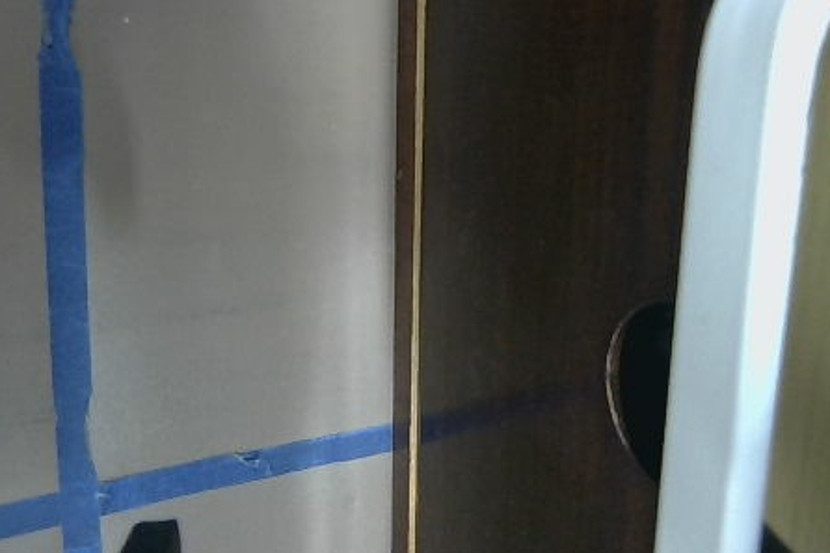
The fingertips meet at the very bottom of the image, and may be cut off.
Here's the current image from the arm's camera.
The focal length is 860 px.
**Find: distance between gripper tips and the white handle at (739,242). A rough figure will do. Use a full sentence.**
The gap from the gripper tips to the white handle at (739,242) is around 8 centimeters.

